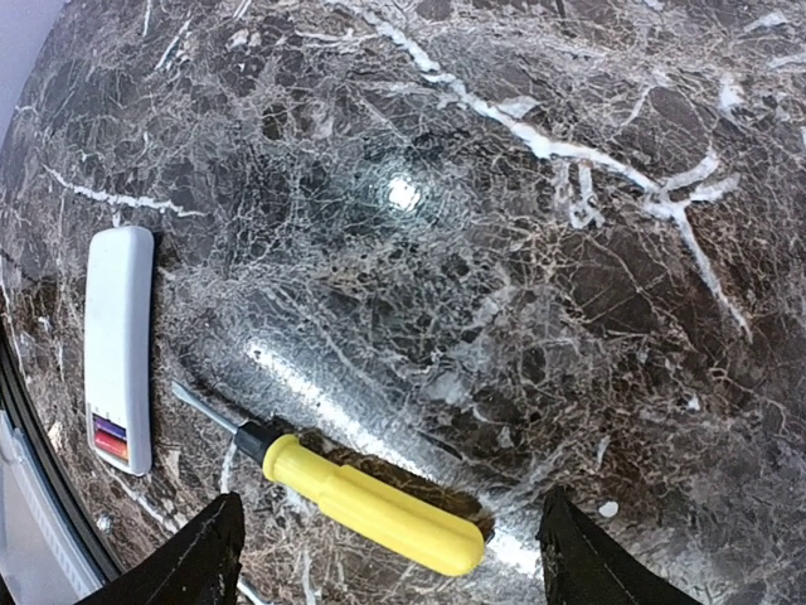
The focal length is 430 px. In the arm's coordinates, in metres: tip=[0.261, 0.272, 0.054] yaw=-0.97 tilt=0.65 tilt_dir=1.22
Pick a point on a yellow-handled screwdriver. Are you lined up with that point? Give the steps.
Yellow-handled screwdriver: at (412, 528)
Going straight down, the gripper lands at: (447, 470)
Offset right in the picture ≈ -0.006 m
Offset up in the picture ≈ -0.016 m
Picture right, in the arm's axes = (cos(yaw), sin(yaw)) = (cos(-0.97), sin(-0.97)) = (0.565, -0.825)
Picture up, in the arm's axes = (-sin(yaw), cos(yaw)) = (0.825, 0.565)
Move = offset right · picture right + offset up · picture up = -0.006 · (0.565, -0.825) + (-0.016) · (0.825, 0.565) = (-0.017, -0.004) m
New position = tip + move = (0.261, 0.272) + (-0.017, -0.004) = (0.244, 0.268) m
Distance to move = √((-0.017)² + (-0.004)²) = 0.017 m
Lined up (within 0.02 m)? 0.017 < 0.02, so yes
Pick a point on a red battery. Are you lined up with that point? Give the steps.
Red battery: at (110, 444)
Going straight down, the gripper lands at: (447, 470)
Offset right in the picture ≈ -0.187 m
Offset up in the picture ≈ -0.018 m, ignoring height (the point only appears above the landing spot because of the viewpoint)
Picture right, in the arm's axes = (cos(yaw), sin(yaw)) = (cos(-0.97), sin(-0.97)) = (0.565, -0.825)
Picture up, in the arm's axes = (-sin(yaw), cos(yaw)) = (0.825, 0.565)
Move = offset right · picture right + offset up · picture up = -0.187 · (0.565, -0.825) + (-0.018) · (0.825, 0.565) = (-0.121, 0.144) m
New position = tip + move = (0.261, 0.272) + (-0.121, 0.144) = (0.140, 0.416) m
Distance to move = √((-0.121)² + 0.144²) = 0.188 m
Lined up (within 0.02 m)? 0.188 ≥ 0.02, so no
